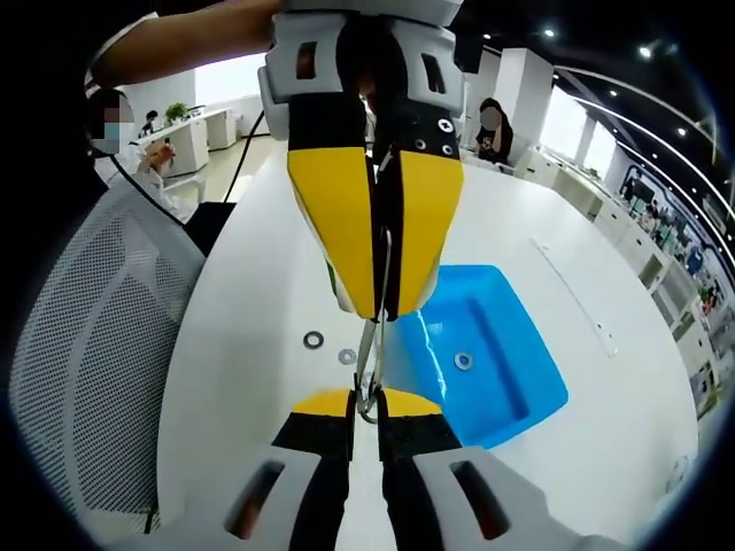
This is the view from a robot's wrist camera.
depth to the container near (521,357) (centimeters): 19
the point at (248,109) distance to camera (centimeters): 304
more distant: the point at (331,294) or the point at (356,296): point at (331,294)
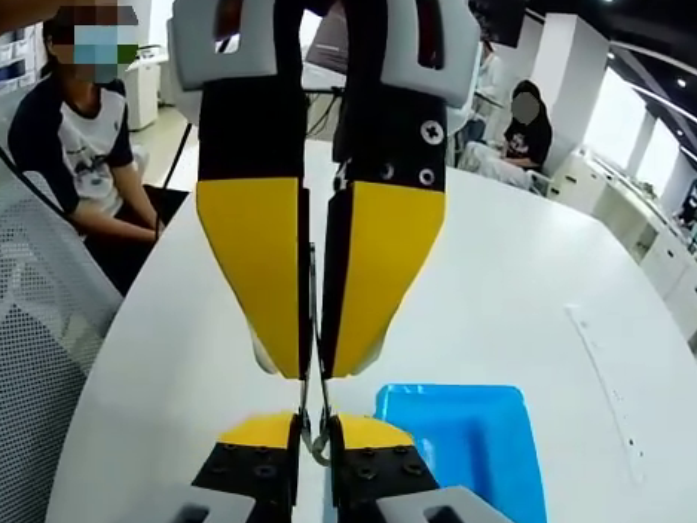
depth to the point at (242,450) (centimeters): 7
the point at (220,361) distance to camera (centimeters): 23
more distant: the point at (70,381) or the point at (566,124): point at (566,124)
